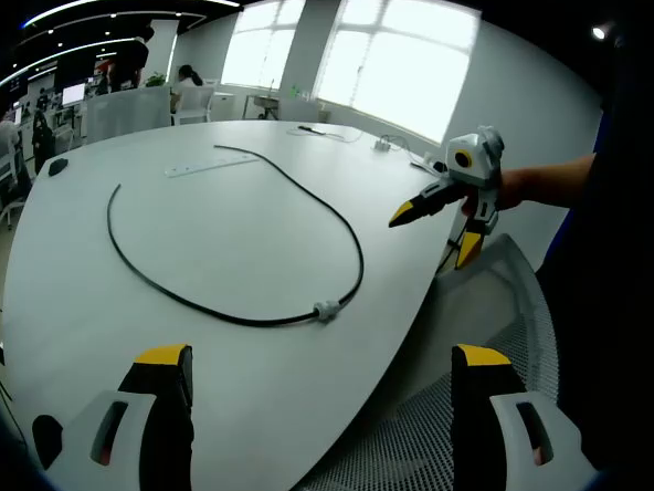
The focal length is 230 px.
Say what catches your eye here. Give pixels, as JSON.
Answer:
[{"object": "mesh chair seat", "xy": [439, 453]}, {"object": "small pale cable gland", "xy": [325, 310]}]

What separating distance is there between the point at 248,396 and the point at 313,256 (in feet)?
0.729

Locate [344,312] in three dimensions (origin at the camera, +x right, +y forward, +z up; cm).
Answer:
(2.2, 28.4, -8.3)

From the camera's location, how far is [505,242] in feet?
1.005

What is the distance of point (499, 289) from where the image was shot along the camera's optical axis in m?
0.268

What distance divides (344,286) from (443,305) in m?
0.173

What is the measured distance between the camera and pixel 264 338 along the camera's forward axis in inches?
9.07

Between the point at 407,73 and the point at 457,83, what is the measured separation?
2.022 ft

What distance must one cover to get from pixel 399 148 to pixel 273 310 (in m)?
1.262

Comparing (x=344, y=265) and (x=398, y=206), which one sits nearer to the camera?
(x=344, y=265)

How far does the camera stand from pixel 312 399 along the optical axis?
0.190m

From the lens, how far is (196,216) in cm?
35.8

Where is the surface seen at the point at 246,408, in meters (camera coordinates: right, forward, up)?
(-0.072, 0.167, -0.149)

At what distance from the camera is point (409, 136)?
7.812ft

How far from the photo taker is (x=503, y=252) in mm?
302

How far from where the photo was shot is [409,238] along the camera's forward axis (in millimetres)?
460

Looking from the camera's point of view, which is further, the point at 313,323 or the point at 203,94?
the point at 203,94

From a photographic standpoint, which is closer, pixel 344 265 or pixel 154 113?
pixel 344 265
